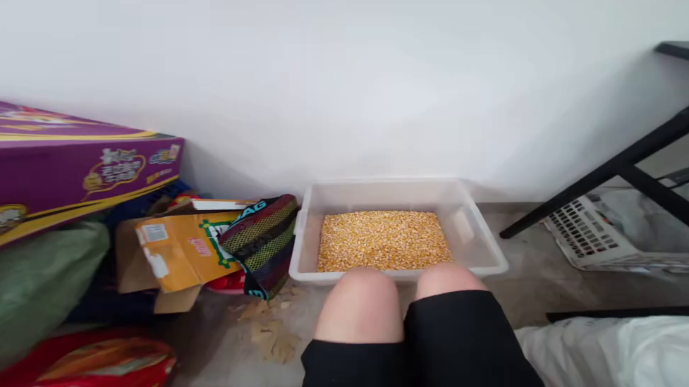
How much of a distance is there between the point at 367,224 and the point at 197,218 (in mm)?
503

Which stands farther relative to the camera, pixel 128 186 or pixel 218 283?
pixel 218 283

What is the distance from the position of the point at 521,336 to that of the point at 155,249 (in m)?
0.928

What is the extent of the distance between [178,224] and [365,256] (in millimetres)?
506

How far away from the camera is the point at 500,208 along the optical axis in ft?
3.045

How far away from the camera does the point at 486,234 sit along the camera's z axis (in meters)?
0.544

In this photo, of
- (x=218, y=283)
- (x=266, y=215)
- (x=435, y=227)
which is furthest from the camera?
(x=435, y=227)

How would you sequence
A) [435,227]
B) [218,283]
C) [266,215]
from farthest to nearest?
[435,227], [266,215], [218,283]

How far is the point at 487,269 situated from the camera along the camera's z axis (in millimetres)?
485

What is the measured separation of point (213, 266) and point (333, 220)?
0.438 meters

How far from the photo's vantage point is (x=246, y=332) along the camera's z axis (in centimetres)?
70.5

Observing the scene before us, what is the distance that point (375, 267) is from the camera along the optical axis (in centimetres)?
68.3

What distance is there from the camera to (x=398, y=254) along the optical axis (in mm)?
707

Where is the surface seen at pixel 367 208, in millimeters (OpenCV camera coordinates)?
(96, 79, 883)

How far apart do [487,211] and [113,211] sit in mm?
1246

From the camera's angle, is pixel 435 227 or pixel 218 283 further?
pixel 435 227

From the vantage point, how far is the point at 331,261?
738 mm

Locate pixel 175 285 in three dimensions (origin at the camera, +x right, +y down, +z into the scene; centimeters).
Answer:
(-33.1, 24.3, 48.0)

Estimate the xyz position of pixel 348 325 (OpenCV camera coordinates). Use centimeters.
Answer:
(0.8, 25.3, 32.9)

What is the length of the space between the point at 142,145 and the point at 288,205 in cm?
39.1

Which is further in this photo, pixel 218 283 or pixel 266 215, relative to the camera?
pixel 266 215

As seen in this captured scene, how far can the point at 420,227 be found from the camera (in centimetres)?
83.0

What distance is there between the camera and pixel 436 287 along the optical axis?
0.346 metres
